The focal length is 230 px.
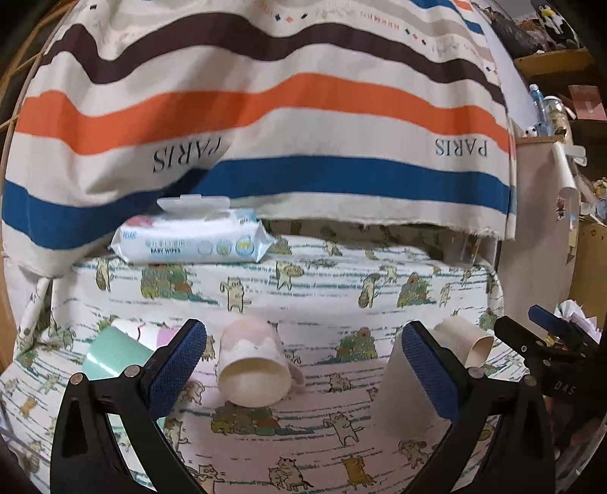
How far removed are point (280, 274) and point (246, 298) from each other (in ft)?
0.185

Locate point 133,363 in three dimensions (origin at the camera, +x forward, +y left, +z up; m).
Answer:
(0.154, 0.154, -0.099)

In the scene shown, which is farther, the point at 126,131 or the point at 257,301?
the point at 257,301

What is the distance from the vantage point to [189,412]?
197 mm

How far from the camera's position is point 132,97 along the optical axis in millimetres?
179

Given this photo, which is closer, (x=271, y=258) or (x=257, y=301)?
(x=257, y=301)

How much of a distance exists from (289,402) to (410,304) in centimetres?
26.6

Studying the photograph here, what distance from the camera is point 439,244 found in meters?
0.553

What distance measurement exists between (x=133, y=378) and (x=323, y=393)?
0.265 m

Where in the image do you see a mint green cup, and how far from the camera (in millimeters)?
[113, 355], 141 millimeters

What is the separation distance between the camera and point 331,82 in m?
0.298

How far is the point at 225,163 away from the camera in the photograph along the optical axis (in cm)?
32.4

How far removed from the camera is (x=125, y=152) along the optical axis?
0.642ft

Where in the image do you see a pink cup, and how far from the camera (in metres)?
(148, 333), 0.235 metres

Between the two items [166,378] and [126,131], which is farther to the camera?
[126,131]

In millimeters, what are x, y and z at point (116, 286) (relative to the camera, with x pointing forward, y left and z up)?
(245, 257, -44)

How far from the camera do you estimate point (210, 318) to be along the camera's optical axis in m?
0.297

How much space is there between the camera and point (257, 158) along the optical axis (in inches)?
12.76

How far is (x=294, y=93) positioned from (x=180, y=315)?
1.199 ft

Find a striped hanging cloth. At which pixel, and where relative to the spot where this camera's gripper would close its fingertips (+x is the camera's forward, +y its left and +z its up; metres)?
[265, 113], offset (0.175, 0.056, 0.248)
